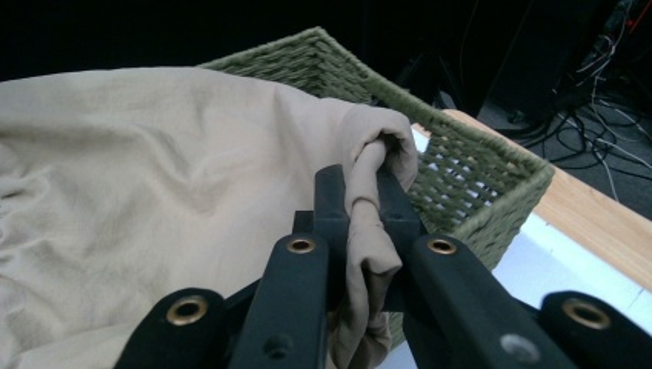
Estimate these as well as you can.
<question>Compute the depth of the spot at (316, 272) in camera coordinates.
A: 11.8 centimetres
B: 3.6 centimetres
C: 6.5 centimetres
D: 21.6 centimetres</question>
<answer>C</answer>
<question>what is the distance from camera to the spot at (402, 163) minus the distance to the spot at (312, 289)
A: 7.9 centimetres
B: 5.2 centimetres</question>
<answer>B</answer>
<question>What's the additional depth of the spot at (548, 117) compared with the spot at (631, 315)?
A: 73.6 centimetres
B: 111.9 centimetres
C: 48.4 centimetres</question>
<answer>B</answer>
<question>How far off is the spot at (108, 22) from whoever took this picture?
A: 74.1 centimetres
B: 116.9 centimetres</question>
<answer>A</answer>
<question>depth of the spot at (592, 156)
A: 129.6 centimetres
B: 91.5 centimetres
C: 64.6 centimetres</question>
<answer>A</answer>
